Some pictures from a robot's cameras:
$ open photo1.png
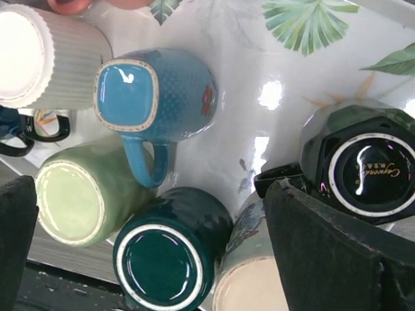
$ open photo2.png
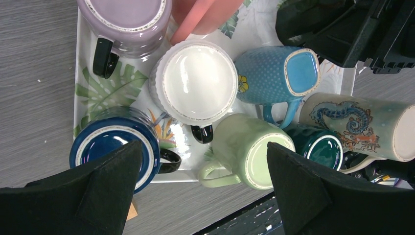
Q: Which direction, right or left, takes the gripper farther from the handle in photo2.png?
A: Right
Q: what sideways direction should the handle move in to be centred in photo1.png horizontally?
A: Right
